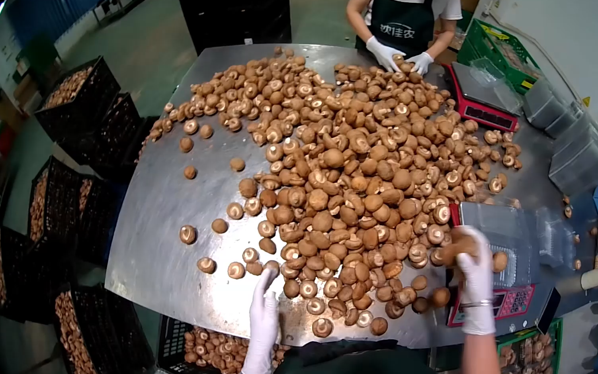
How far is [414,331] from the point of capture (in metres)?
0.472

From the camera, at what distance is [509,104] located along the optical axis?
2.186 feet

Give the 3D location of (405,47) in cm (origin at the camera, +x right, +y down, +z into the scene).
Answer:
(41.3, -57.1, 80.6)

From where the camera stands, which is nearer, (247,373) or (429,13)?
(247,373)

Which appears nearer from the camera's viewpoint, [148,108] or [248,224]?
[248,224]

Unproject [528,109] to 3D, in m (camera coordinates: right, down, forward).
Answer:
(1.137, -0.413, 0.778)

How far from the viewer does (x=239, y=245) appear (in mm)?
607

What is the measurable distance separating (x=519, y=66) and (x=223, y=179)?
72.30 inches

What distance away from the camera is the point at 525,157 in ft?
2.389

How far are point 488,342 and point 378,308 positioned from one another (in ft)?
0.919

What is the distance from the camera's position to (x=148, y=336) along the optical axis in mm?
1205

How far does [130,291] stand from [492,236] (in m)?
0.984

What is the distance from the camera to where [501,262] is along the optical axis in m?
0.389

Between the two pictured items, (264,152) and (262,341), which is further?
(264,152)

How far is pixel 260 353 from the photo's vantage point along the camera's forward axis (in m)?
0.337

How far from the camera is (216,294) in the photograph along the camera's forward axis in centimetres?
55.3

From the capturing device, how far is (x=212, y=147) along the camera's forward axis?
0.754m

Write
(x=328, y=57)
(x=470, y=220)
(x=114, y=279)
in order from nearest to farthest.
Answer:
1. (x=470, y=220)
2. (x=114, y=279)
3. (x=328, y=57)

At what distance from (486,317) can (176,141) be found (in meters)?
0.963

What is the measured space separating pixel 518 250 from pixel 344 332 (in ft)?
1.615

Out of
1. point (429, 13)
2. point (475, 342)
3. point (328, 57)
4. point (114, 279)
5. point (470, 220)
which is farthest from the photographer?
point (328, 57)

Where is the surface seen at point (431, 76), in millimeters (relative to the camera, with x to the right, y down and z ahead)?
(597, -519, 929)

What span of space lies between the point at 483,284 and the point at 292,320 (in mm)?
417
